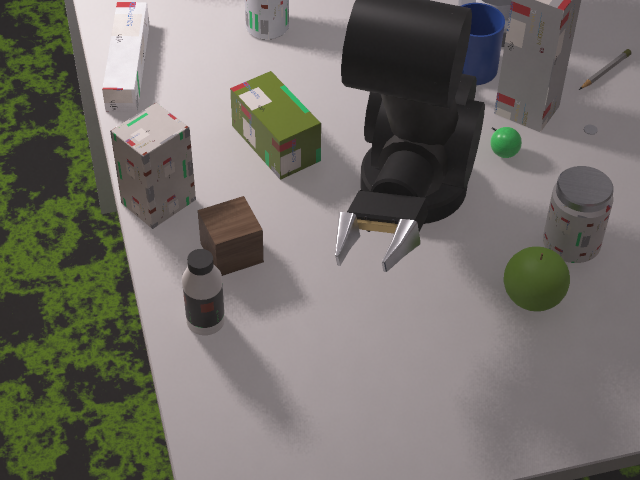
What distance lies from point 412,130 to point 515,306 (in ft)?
0.88

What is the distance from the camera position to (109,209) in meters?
2.63

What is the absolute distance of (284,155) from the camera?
1705 mm

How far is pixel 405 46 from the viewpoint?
53.03 inches

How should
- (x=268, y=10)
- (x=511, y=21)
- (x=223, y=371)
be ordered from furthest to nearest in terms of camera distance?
1. (x=268, y=10)
2. (x=511, y=21)
3. (x=223, y=371)

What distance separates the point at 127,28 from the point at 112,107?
138 millimetres

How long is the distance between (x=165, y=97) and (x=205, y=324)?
0.44 metres

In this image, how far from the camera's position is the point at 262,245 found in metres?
1.61

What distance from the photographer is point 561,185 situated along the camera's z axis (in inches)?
62.21

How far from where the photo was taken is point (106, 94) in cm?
179.5

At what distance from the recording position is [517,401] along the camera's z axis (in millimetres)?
1501

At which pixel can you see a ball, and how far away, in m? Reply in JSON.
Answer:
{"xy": [506, 142], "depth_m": 1.737}

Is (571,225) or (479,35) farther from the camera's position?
(479,35)

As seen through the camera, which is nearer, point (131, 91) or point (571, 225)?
point (571, 225)

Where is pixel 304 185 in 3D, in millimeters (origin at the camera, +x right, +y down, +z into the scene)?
(-21, -74, 1729)

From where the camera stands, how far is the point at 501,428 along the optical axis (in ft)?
4.84

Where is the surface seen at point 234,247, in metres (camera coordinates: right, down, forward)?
(-0.107, 0.009, 1.592)

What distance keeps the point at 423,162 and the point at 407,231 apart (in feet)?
0.40

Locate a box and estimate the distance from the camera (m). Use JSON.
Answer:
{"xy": [126, 57], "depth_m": 1.833}
